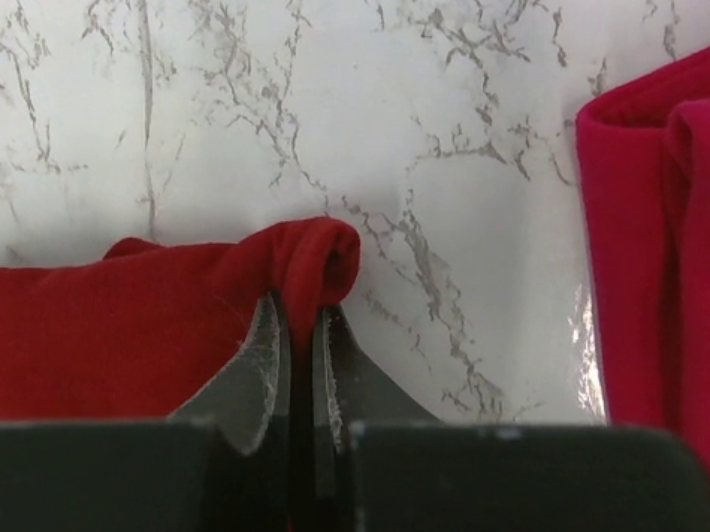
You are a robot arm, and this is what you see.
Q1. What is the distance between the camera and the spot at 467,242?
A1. 14.4 centimetres.

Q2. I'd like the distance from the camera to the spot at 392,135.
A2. 14.4 centimetres.

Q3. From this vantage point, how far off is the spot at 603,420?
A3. 14.3 centimetres.

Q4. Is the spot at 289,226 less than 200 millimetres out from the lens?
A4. Yes.

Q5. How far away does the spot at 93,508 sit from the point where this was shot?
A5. 3.1 centimetres.

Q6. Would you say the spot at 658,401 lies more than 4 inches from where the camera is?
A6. Yes.

